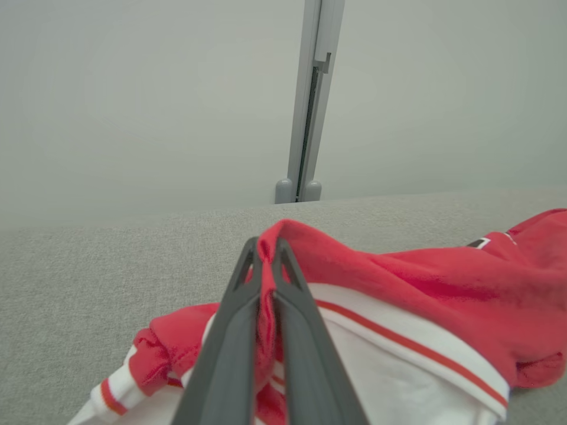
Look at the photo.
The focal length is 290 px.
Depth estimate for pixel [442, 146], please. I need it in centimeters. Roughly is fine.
72
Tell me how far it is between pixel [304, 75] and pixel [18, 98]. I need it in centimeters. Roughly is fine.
51
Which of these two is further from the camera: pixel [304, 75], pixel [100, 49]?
pixel [304, 75]
